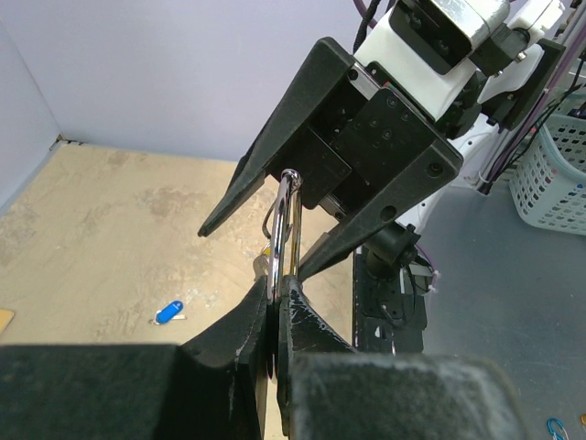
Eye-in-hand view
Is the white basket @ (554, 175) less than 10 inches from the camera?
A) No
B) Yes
A) No
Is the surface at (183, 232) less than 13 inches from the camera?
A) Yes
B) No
B) No
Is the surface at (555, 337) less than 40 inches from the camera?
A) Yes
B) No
A) Yes
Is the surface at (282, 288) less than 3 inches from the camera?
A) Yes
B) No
B) No
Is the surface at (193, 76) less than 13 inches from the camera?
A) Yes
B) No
B) No
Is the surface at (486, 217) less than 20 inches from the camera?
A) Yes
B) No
B) No
